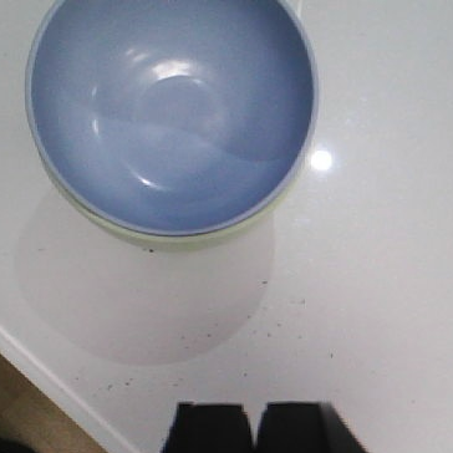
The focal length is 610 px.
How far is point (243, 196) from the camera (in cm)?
31.8
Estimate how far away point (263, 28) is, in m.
0.311
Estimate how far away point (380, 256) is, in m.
0.345
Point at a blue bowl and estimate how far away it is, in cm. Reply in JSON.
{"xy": [171, 108], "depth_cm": 34.1}
